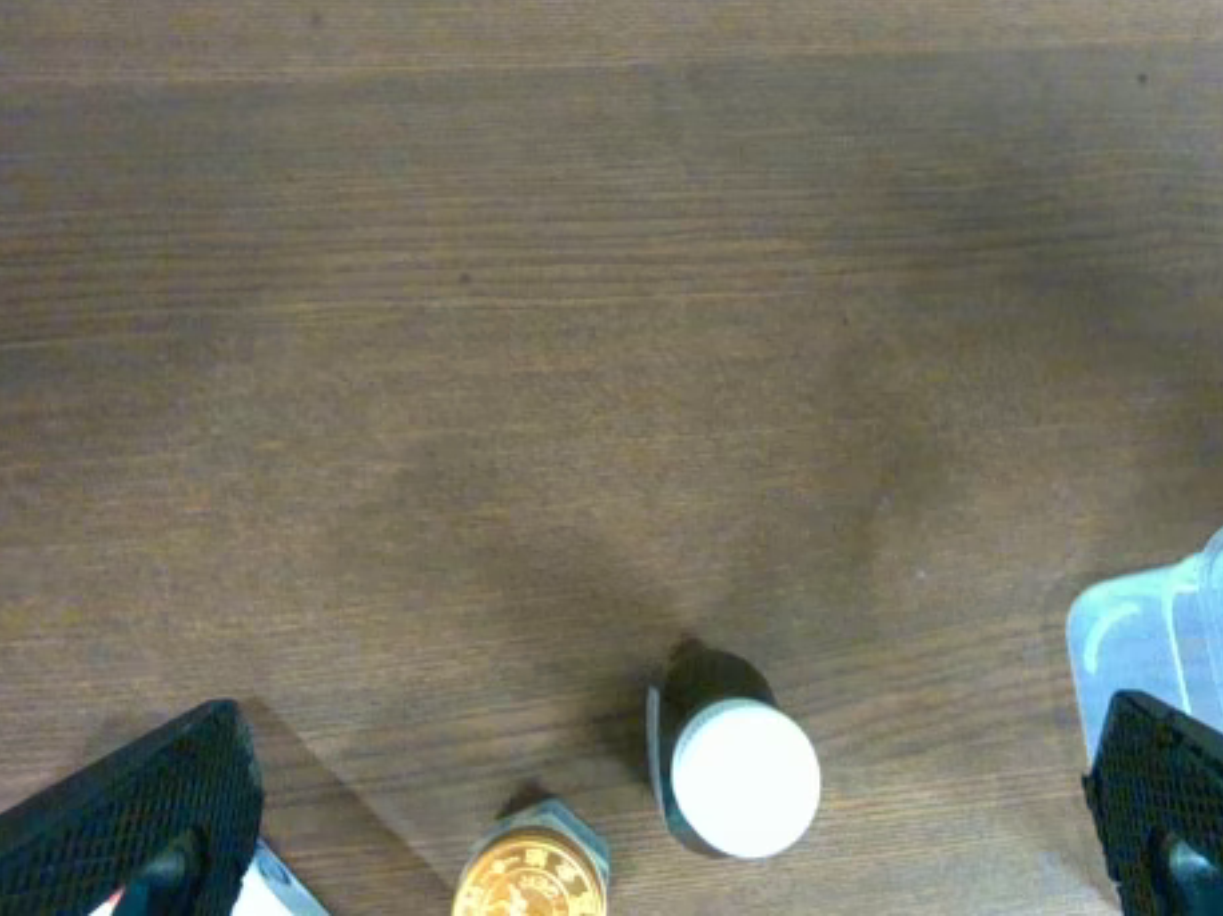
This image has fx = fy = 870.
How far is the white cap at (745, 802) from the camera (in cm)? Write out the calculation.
Real size: about 3.2 cm
Opposite edges: (745, 701), (745, 858)
Size in the image = 858 - 701 = 157 px
Depth = focal length * real size / size in the image = 870 * 3.2 / 157 = 17.7 cm
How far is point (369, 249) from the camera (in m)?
0.323
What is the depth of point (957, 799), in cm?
28.7
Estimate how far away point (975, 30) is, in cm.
37.1
